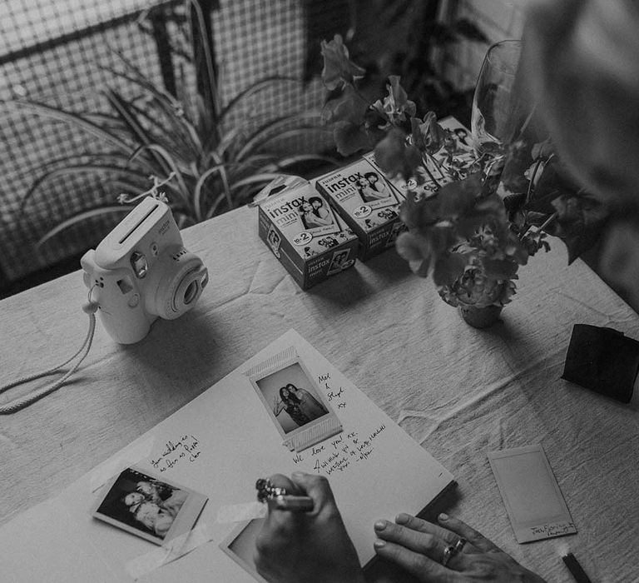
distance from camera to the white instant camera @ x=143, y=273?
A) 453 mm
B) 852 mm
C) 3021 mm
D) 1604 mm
B
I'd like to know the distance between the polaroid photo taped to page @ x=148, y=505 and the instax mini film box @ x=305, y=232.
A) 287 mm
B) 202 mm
A
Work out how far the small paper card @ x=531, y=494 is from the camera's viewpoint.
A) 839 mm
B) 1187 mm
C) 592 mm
A
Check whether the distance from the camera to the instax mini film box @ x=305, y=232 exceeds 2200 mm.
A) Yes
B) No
B
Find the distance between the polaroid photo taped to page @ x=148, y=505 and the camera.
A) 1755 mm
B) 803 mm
B
